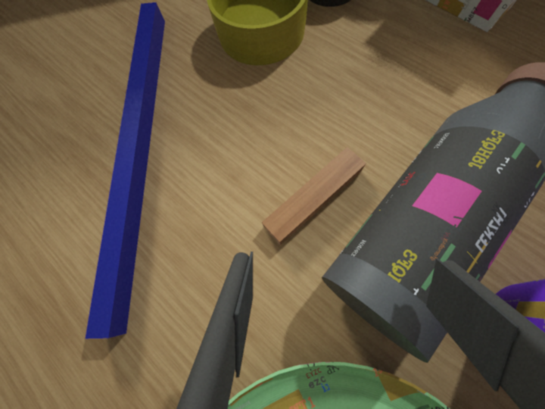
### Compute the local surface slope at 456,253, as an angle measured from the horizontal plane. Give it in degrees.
12

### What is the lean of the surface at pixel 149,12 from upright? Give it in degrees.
90

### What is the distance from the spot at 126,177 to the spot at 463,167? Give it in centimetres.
19

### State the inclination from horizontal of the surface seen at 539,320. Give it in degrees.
88

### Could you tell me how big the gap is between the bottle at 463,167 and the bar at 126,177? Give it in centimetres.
11

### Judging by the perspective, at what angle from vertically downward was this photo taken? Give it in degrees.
18

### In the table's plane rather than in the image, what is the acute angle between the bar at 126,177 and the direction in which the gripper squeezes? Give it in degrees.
86

